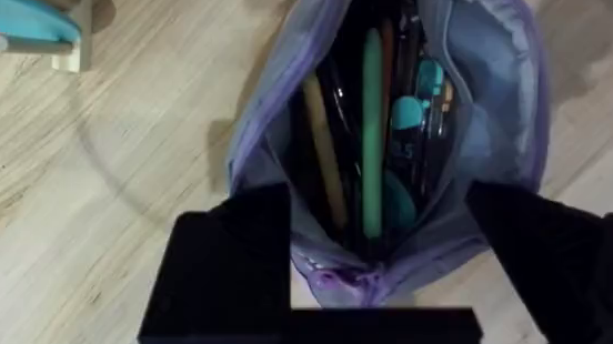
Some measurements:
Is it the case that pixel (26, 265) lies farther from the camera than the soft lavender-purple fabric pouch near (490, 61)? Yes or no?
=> yes
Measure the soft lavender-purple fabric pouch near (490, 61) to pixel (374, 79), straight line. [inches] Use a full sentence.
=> A string stretched from the soft lavender-purple fabric pouch near (490, 61) to pixel (374, 79) would measure 2.3 inches.
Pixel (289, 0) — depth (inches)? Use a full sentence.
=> Along the camera's viewing axis, pixel (289, 0) is 9.6 inches out.
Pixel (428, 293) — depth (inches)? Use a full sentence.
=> From the viewpoint of this photo, pixel (428, 293) is 12.1 inches away.
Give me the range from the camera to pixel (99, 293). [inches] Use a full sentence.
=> From where the picture was taken, pixel (99, 293) is about 11.1 inches away.
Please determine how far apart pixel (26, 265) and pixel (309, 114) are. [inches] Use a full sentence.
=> Taking depth into account, pixel (26, 265) and pixel (309, 114) are 8.8 inches apart.
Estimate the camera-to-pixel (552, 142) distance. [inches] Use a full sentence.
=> Pixel (552, 142) appears at a camera distance of 11.2 inches.
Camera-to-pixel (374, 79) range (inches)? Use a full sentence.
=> Seen from the camera, pixel (374, 79) lies at a depth of 8.9 inches.
